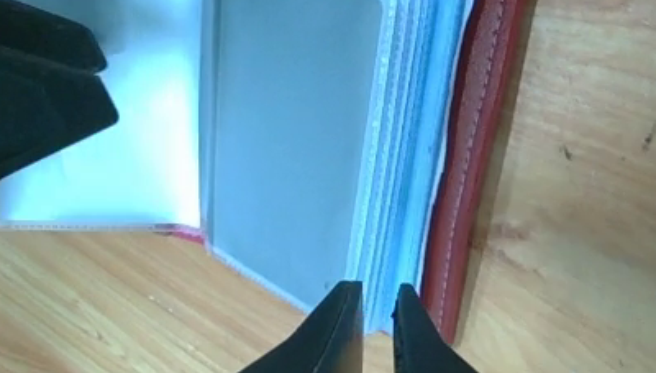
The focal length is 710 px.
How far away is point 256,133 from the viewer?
7.41 inches

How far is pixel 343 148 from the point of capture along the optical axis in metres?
0.169

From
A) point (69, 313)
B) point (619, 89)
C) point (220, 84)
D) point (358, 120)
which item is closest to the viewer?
point (619, 89)

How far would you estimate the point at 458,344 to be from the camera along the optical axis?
186mm

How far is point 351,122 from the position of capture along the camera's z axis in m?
0.165

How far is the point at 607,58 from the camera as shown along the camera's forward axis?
0.140 m

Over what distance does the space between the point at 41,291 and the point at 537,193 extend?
24.4 centimetres

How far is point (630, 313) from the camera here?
153mm

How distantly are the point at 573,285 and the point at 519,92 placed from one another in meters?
0.047

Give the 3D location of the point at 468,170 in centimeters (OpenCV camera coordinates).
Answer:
(3.4, -0.4, 16.5)

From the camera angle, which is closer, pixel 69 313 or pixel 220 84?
pixel 220 84

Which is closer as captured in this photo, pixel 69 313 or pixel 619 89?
pixel 619 89

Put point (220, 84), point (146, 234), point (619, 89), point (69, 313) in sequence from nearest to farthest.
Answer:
point (619, 89), point (220, 84), point (146, 234), point (69, 313)

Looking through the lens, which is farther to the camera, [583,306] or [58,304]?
[58,304]

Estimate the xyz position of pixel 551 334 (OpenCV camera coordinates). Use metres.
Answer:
(0.055, 0.036, 0.167)

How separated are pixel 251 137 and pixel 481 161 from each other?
0.062m

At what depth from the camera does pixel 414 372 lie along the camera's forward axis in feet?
0.305

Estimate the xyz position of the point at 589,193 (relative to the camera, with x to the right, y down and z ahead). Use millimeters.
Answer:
(58, 1, 150)

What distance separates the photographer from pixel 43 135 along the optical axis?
16.9 cm

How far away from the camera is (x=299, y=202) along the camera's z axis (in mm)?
185

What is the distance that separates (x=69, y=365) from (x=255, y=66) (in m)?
0.210

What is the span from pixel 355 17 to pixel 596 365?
0.324ft

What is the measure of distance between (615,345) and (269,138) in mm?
99
